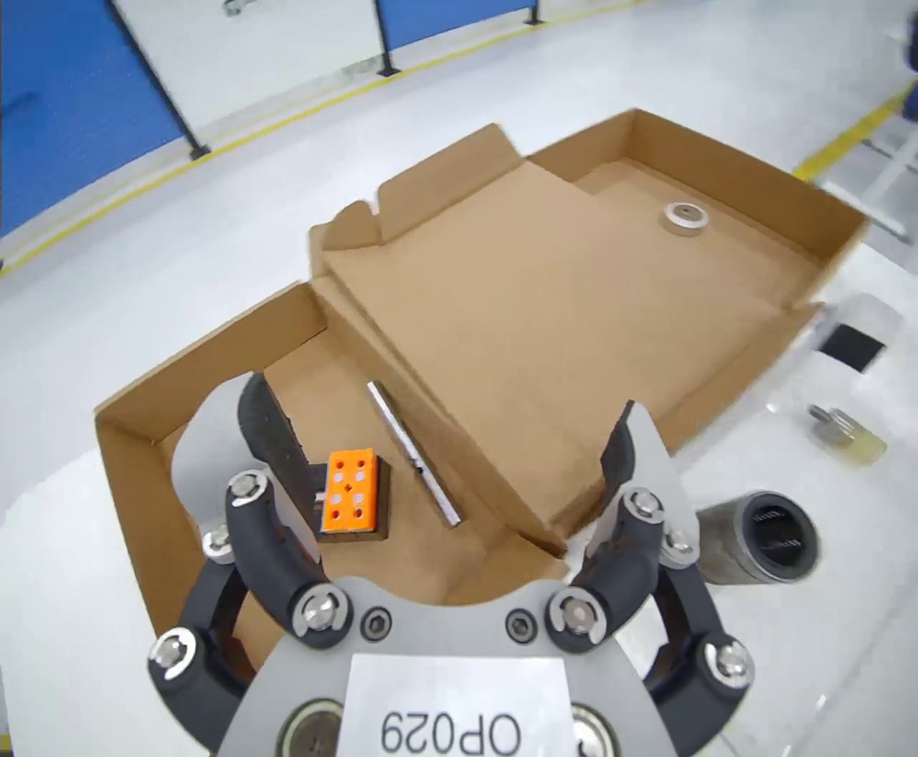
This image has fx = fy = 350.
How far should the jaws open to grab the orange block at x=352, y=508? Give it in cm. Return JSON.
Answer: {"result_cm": 3.5}
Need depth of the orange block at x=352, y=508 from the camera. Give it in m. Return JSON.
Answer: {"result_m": 0.233}
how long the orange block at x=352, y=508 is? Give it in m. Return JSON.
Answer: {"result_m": 0.056}
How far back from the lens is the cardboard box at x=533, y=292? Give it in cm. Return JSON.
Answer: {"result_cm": 30.5}
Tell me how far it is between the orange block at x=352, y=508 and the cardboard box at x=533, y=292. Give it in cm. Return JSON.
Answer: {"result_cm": 23.0}
